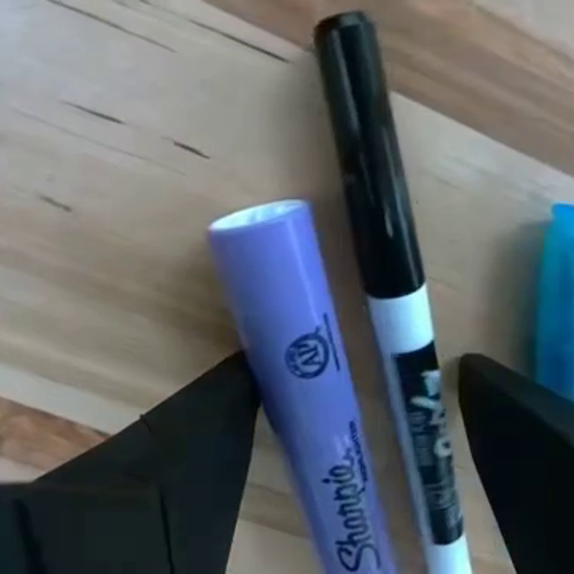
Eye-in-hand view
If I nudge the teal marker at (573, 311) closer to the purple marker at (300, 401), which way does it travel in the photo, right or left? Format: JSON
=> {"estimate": "left"}
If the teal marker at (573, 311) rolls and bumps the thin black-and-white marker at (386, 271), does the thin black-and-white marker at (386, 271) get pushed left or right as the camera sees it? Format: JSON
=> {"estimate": "left"}
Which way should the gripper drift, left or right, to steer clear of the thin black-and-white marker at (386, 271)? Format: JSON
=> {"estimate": "left"}
